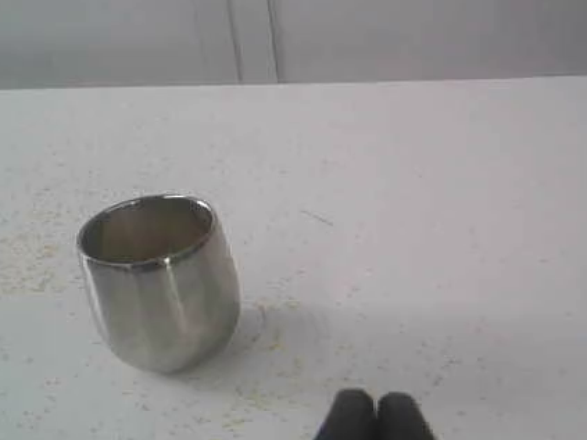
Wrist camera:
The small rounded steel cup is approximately 7.3 centimetres in width.
